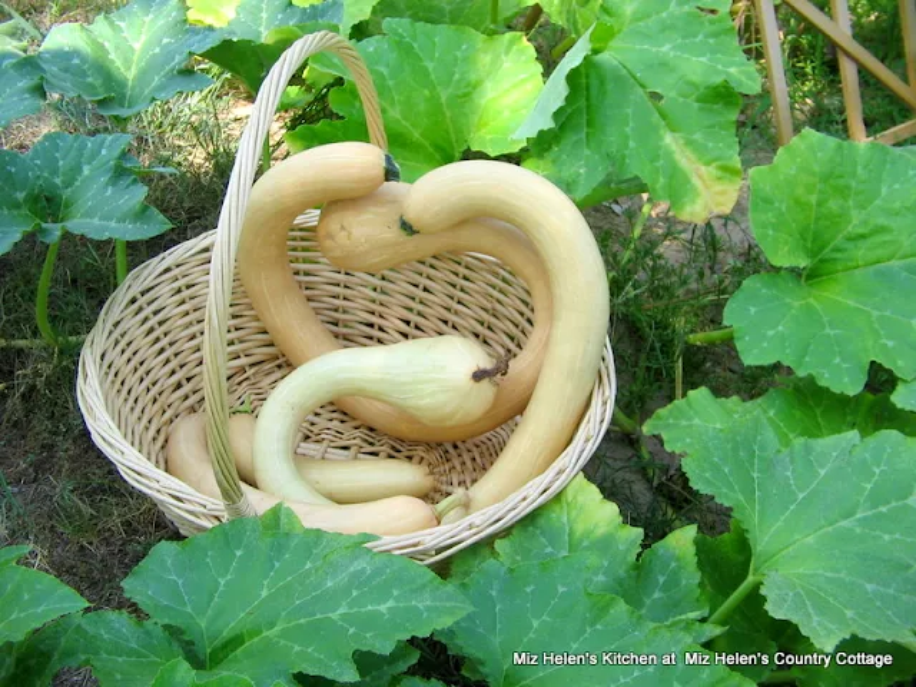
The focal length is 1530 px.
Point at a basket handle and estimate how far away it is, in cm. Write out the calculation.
Pixel: (234, 234)
Endpoints: (229, 517), (311, 36)
Apparent size = √((311 - 229)² + (517 - 36)²) = 488 px
Actual size ≈ 36.1 cm
Depth = focal length × actual size / apparent size = 1530 × 36.1 / 488 = 113.2 cm
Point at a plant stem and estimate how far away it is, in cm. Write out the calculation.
Pixel: (46, 295)
Endpoints: (45, 339), (50, 244)
Apparent size = √((50 - 45)² + (339 - 244)²) = 95 px
Actual size ≈ 8.7 cm
Depth = focal length × actual size / apparent size = 1530 × 8.7 / 95 = 140.1 cm
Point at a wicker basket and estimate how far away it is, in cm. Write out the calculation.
Pixel: (236, 358)
Endpoints: (99, 324), (614, 392)
Apparent size = √((614 - 99)² + (392 - 324)²) = 519 px
Actual size ≈ 46.7 cm
Depth = focal length × actual size / apparent size = 1530 × 46.7 / 519 = 137.7 cm
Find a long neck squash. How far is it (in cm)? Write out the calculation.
Pixel: (566, 295)
Endpoints: (503, 163), (560, 452)
Apparent size = √((560 - 503)² + (452 - 163)²) = 295 px
Actual size ≈ 24.5 cm
Depth = focal length × actual size / apparent size = 1530 × 24.5 / 295 = 127.1 cm
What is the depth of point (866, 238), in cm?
134.8
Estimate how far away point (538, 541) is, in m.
1.19
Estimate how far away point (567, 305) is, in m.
1.27
